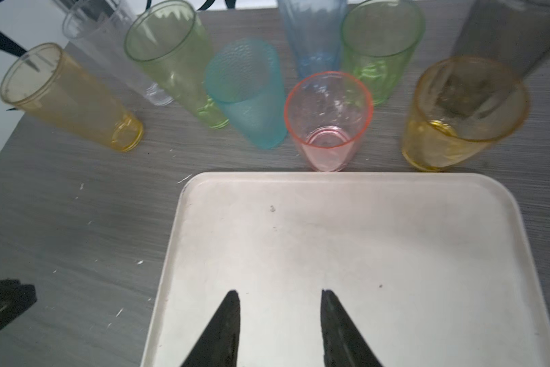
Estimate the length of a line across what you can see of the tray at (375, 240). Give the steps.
Real size ~ 40.1 cm
Opposite edges: (162, 272), (537, 272)
Size in pixels = 537 - 162 = 375 px
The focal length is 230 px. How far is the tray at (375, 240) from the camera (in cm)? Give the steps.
Distance from the camera = focal length * real size / size in pixels = 230 * 40.1 / 375 = 24.6 cm
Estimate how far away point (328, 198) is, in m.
0.28
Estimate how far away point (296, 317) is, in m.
0.24
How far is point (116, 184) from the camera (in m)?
0.36
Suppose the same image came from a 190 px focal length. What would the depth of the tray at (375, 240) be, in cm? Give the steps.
Distance from the camera = focal length * real size / size in pixels = 190 * 40.1 / 375 = 20.3 cm
